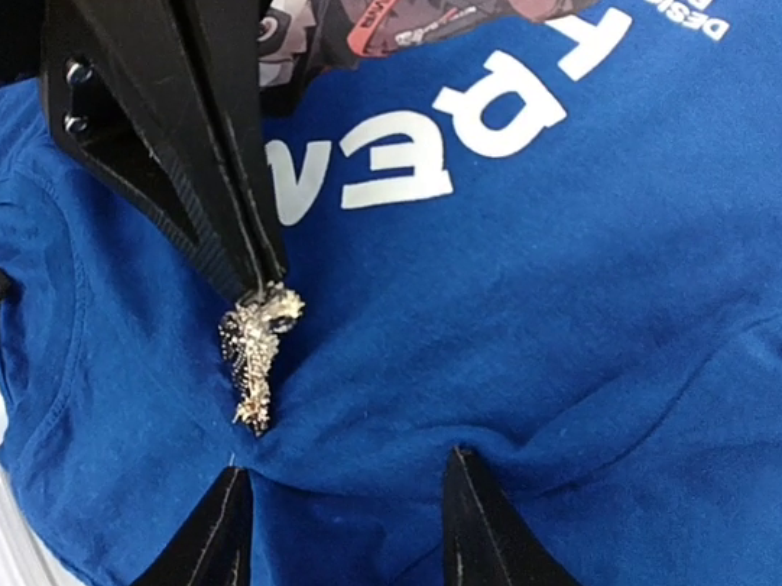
[request] pointing at the white lettering at (510, 77): required horizontal and vertical move
[reply] 5.0 centimeters right and 7.1 centimeters up
[request] Shift the hand to face the T-shirt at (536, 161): how much over and up or down?
[reply] 5.2 centimeters right and 5.3 centimeters up
